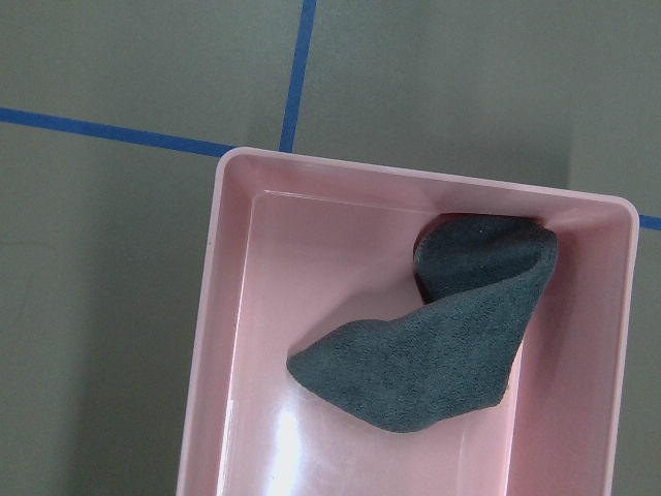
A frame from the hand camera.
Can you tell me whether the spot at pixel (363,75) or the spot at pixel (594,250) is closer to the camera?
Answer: the spot at pixel (594,250)
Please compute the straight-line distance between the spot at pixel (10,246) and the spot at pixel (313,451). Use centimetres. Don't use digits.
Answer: twenty-seven centimetres
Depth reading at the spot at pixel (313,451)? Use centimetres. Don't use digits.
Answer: thirty-six centimetres
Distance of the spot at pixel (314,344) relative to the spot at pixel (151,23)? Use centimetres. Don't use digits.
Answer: twenty-seven centimetres
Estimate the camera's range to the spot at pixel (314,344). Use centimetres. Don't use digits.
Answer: thirty-five centimetres
